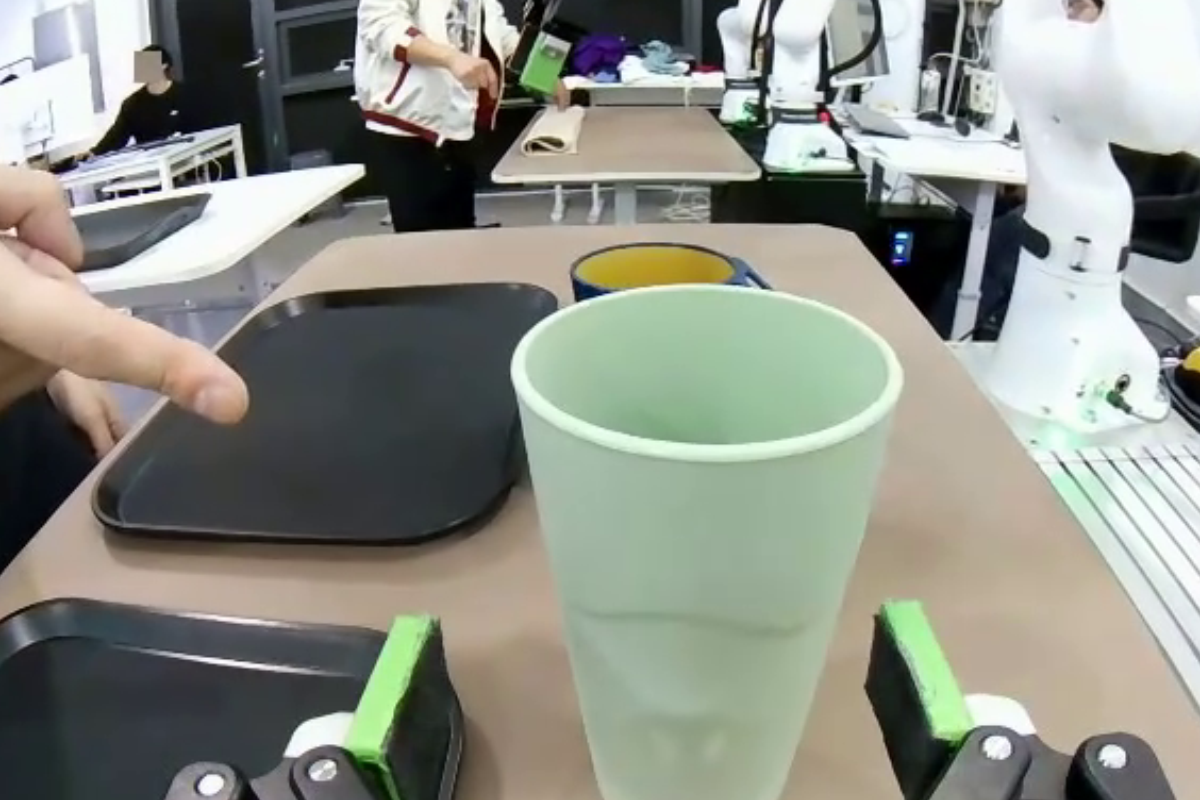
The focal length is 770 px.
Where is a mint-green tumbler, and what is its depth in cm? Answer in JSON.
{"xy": [703, 554], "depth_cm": 14.8}
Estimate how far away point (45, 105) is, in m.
2.988
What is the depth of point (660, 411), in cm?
21.7
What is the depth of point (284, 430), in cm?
45.1
